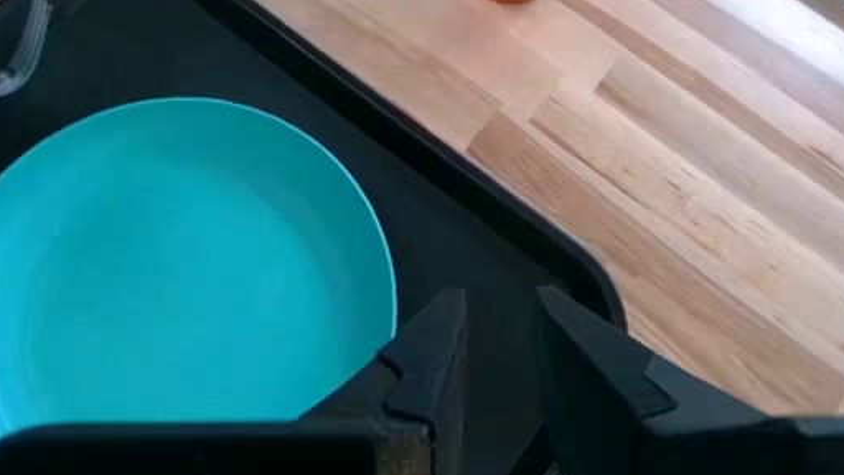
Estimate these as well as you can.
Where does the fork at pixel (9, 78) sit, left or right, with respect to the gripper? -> left
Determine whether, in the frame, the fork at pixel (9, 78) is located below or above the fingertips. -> above
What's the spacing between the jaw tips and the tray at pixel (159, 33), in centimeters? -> 36.0
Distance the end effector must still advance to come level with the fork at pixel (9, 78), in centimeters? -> 26.2
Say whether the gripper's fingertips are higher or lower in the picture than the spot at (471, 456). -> higher
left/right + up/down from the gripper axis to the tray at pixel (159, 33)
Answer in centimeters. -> 21.2 left, 4.5 up
